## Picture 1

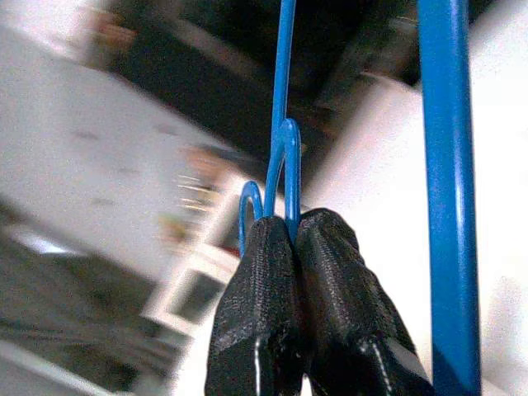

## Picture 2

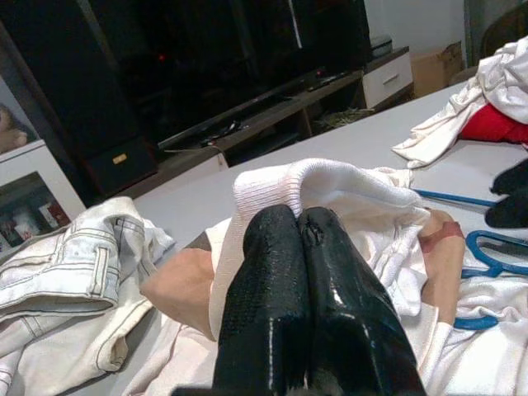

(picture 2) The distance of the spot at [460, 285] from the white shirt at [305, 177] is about 20.5 cm.
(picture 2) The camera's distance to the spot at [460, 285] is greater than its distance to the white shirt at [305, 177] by 13.7 cm.
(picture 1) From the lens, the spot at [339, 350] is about 5.9 cm away.
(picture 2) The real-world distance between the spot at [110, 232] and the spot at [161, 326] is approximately 11.8 cm.
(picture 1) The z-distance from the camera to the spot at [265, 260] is 7.1 cm.
